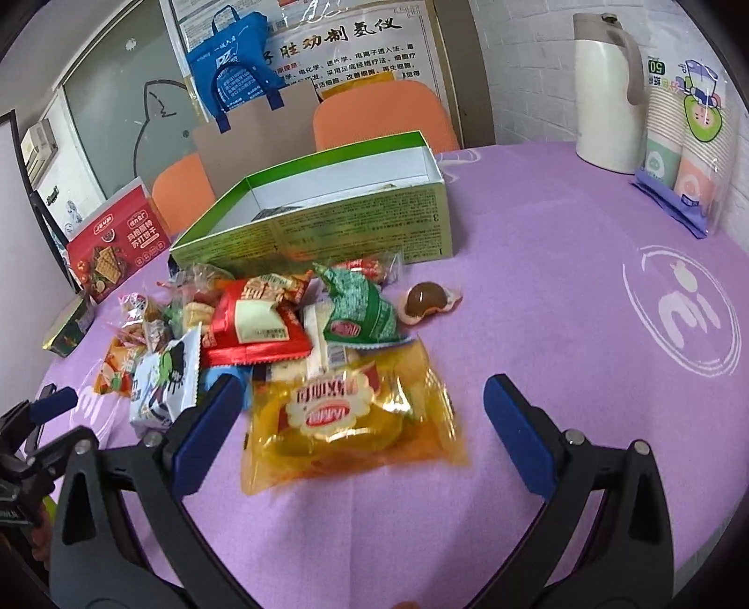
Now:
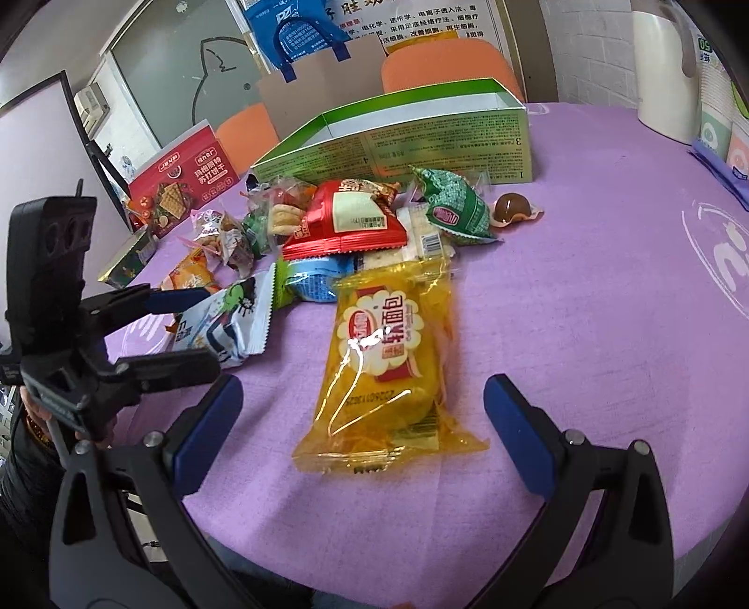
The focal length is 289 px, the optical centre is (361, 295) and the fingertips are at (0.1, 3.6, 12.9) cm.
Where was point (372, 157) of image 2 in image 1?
[282, 244]
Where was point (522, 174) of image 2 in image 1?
[441, 250]
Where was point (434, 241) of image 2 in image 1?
[339, 349]
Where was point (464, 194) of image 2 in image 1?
[365, 301]
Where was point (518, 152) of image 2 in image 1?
[436, 228]
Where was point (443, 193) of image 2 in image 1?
[343, 300]
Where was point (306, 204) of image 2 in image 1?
[216, 306]
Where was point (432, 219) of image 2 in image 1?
[330, 335]
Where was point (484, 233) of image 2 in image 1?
[391, 337]
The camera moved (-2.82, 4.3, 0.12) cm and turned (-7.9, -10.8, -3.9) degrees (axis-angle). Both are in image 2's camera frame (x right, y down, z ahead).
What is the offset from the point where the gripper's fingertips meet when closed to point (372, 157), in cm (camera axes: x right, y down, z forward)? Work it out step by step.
Same point in image 1: (282, 244)
Lens distortion: too large to triangulate
Depth by eye: about 23.6 cm
Right of the camera: about 1.0 cm
Down from the camera: about -12.3 cm
From the fingertips = (right, down, depth) - fingertips = (1.0, -12.3, 23.6) - (0.1, 3.6, 12.9) = (0.9, -15.9, 10.7) cm
If I closed now, would that point be between the fingertips? no
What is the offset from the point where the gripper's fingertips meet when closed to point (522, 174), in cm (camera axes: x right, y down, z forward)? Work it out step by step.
Same point in image 1: (441, 250)
Lens distortion: too large to triangulate
Depth by eye: about 20.3 cm
Right of the camera: about 13.7 cm
Down from the camera: about -10.3 cm
From the fingertips = (right, down, depth) - fingertips = (13.7, -10.3, 20.3) - (0.1, 3.6, 12.9) = (13.6, -13.9, 7.4) cm
If I closed now, would that point be between the fingertips? no
